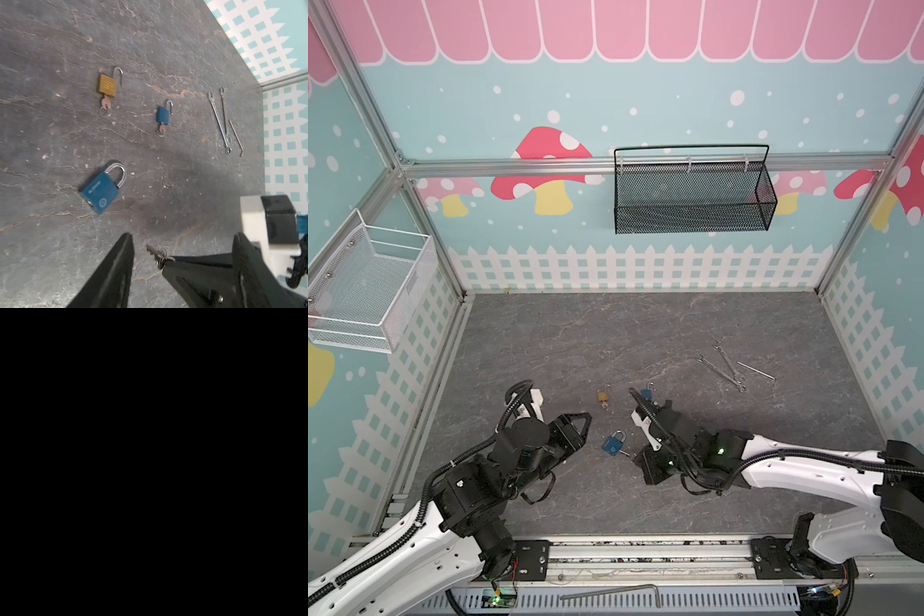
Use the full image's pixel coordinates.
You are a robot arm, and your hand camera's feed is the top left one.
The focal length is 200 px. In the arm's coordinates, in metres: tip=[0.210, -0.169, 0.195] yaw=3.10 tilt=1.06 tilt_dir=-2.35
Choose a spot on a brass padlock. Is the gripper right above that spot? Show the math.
Brass padlock: at (107, 84)
Where the gripper would land: (41, 213)
Gap right in the image ≈ 0.056 m
Gap up in the image ≈ 0.154 m
Image right, in the arm's axes = (cos(yaw), sin(yaw)) = (cos(3.10), sin(3.10)) = (-0.999, 0.042)
Image up, in the arm's axes = (-sin(yaw), cos(yaw)) = (-0.042, -0.999)
Move = gap right × image right + gap up × image up = 0.056 × (-0.999, 0.042) + 0.154 × (-0.042, -0.999) = (-0.062, -0.151) m
Target = tip + move = (0.210, -0.169) + (-0.062, -0.151) = (0.148, -0.320) m
Distance to move = √((-0.062)² + (-0.151)²) = 0.163 m
Lined up (within 0.02 m)? 0.163 ≥ 0.02, so no
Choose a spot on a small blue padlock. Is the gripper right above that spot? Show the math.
Small blue padlock: at (163, 117)
Where the gripper would land: (41, 213)
Gap right in the image ≈ 0.169 m
Gap up in the image ≈ 0.136 m
Image right, in the arm's axes = (cos(yaw), sin(yaw)) = (cos(3.10), sin(3.10)) = (-0.999, 0.042)
Image up, in the arm's axes = (-sin(yaw), cos(yaw)) = (-0.042, -0.999)
Move = gap right × image right + gap up × image up = 0.169 × (-0.999, 0.042) + 0.136 × (-0.042, -0.999) = (-0.175, -0.129) m
Target = tip + move = (0.210, -0.169) + (-0.175, -0.129) = (0.035, -0.298) m
Distance to move = √((-0.175)² + (-0.129)²) = 0.217 m
Lined up (within 0.02 m)? 0.217 ≥ 0.02, so no
